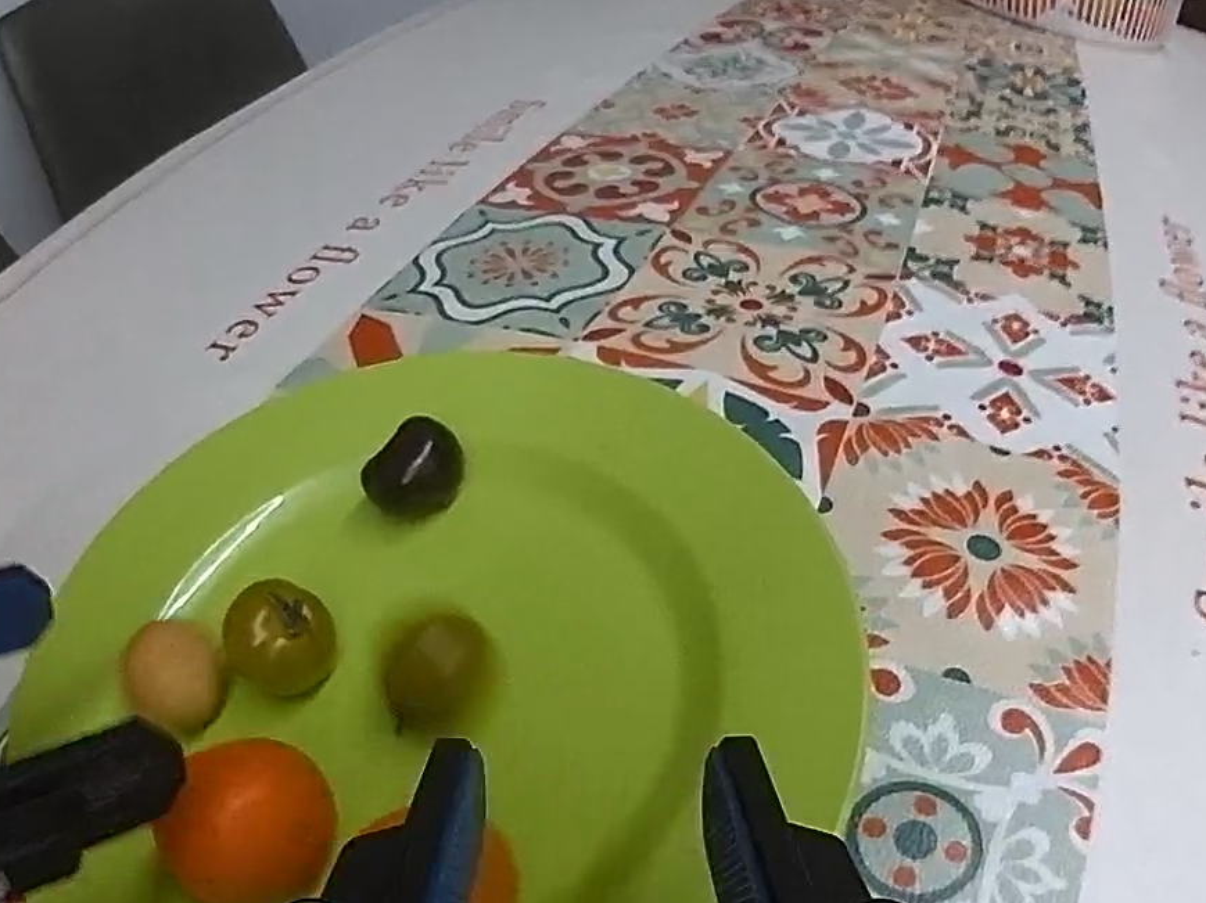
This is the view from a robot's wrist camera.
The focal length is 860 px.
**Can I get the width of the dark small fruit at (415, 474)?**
Maybe 2.9 centimetres.

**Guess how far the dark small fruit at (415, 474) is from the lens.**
Somewhere near 23.3 centimetres.

